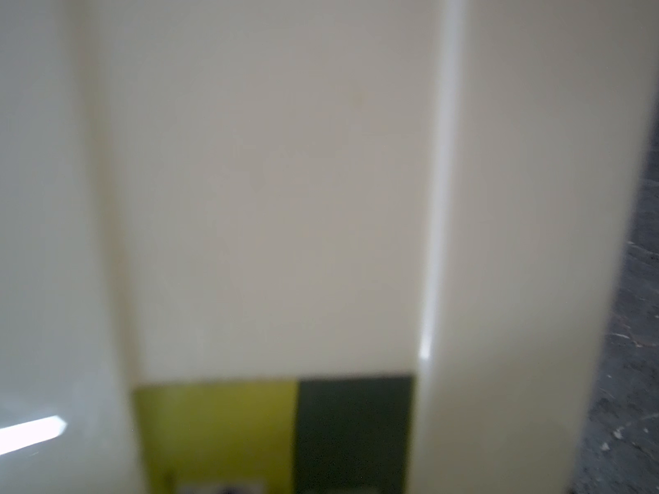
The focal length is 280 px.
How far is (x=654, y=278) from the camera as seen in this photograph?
0.190 metres

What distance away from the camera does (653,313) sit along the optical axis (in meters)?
0.186

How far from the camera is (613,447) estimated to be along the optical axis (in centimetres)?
18.8

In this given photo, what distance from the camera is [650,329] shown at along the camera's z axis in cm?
18.5

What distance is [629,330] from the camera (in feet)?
0.633

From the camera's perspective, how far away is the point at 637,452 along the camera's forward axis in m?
0.179

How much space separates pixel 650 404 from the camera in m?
0.178

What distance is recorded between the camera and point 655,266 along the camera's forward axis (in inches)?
7.51
